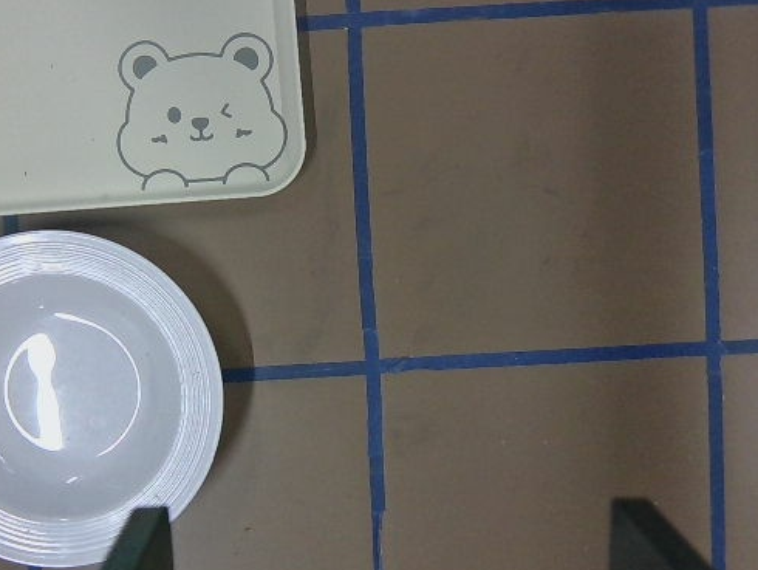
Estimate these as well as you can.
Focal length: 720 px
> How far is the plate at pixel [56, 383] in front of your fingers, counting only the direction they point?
Along where the gripper points, the separation between its tips and the plate at pixel [56, 383] is 33.2 cm.
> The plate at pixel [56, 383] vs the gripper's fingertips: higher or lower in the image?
The plate at pixel [56, 383] is higher in the image.
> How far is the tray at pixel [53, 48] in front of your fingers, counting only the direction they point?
Along where the gripper points, the separation between its tips and the tray at pixel [53, 48] is 34.3 cm.
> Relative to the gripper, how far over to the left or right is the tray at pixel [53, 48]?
To line the gripper up with the tray at pixel [53, 48], it needs to move 20.3 cm to the left.
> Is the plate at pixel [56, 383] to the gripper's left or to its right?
With respect to the fingers, the plate at pixel [56, 383] is located on the left.
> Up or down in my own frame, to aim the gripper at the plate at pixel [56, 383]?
In the gripper frame, the vertical direction toward the plate at pixel [56, 383] is down.
